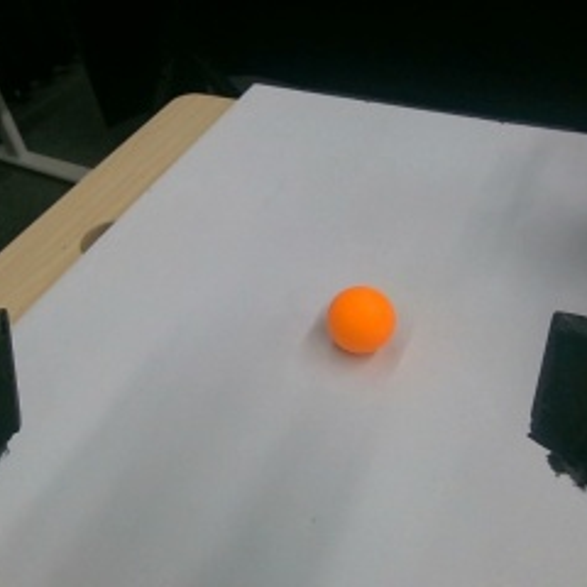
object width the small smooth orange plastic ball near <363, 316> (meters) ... 0.04
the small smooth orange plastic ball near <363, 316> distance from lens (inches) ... 12
